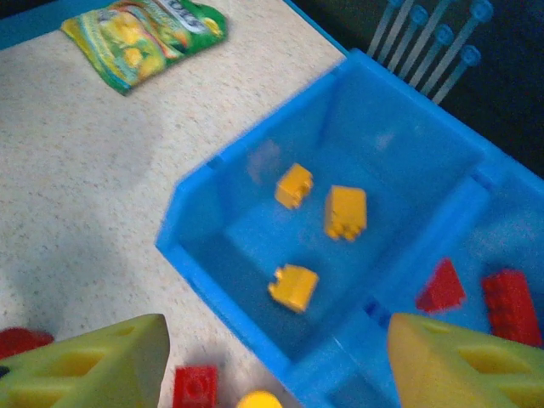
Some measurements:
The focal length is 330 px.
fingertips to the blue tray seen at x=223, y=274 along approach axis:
18cm.
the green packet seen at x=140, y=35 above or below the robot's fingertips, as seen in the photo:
Above.
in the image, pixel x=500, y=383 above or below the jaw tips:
Below.
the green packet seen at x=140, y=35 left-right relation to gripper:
Left.
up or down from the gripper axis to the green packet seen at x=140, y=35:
Up.
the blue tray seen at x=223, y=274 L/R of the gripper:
Left.
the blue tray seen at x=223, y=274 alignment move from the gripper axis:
Left by 5cm, down by 12cm.
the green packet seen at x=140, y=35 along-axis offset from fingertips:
38cm.
